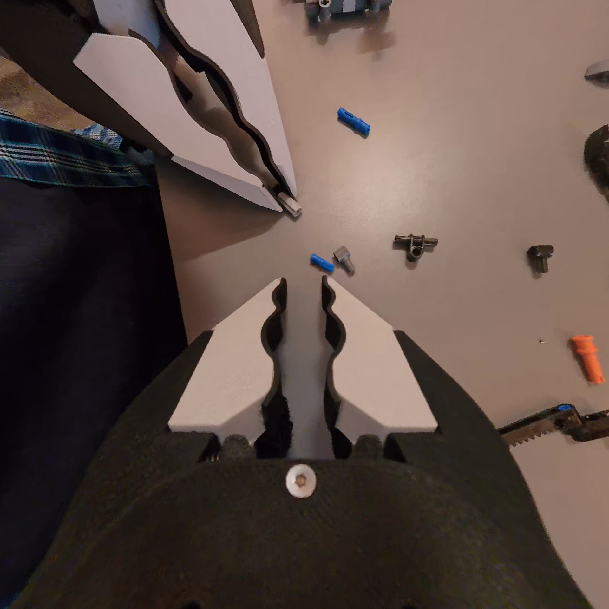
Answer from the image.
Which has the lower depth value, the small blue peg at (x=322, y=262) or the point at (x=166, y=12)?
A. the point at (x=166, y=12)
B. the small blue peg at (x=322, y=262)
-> A
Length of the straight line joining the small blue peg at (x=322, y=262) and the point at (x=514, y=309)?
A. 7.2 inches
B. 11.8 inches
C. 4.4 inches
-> C
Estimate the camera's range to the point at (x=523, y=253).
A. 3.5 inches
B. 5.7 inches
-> B
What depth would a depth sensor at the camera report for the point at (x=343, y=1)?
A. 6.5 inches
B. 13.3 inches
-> A
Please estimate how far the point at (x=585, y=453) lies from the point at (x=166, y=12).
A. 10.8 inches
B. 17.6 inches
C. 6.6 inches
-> A
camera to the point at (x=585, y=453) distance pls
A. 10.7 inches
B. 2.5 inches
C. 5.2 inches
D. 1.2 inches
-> C
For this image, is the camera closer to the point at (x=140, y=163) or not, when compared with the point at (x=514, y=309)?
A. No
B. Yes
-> A
